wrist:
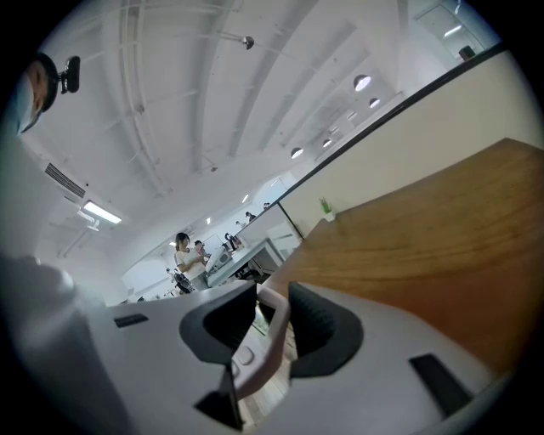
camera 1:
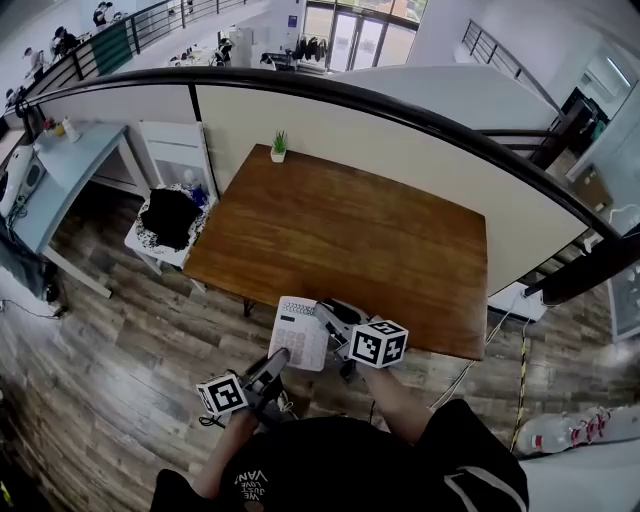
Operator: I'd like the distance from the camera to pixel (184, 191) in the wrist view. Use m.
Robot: 3.80
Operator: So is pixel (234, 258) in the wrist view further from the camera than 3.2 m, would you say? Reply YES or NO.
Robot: NO.
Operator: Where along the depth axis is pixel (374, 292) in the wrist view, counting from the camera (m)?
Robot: 0.18
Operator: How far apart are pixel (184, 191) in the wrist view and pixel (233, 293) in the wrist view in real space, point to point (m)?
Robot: 4.81
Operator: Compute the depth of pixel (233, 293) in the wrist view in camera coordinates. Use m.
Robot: 0.08
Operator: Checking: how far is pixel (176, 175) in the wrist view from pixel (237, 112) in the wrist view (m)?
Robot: 2.56
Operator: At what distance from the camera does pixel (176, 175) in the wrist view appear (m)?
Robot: 3.31
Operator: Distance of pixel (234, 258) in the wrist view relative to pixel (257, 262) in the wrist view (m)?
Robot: 1.00
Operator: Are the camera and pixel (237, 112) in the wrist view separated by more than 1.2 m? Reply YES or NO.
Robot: YES.
